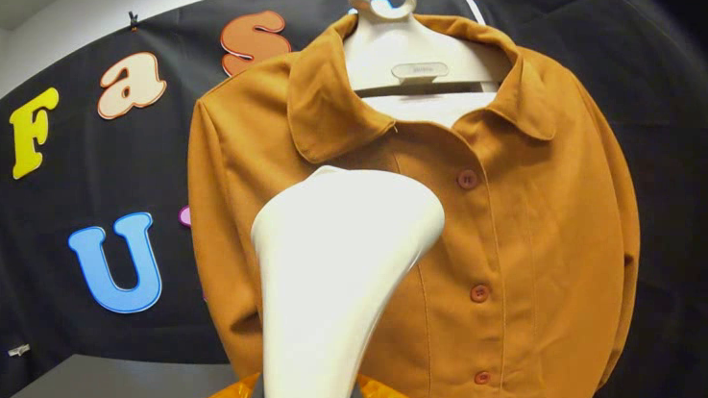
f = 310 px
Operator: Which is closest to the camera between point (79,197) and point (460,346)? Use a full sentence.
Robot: In this photo, of point (79,197) and point (460,346), the one closer to the camera is point (460,346).
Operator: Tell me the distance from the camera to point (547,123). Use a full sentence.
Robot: Seen from the camera, point (547,123) lies at a depth of 23 cm.
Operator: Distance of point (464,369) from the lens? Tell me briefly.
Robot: Point (464,369) lies at roughly 24 cm from the camera.
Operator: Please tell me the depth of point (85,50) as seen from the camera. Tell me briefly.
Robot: Point (85,50) lies at roughly 68 cm from the camera.
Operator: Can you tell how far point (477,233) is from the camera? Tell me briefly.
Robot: Along the camera's viewing axis, point (477,233) is 24 cm out.
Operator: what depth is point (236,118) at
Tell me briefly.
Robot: Along the camera's viewing axis, point (236,118) is 25 cm out.
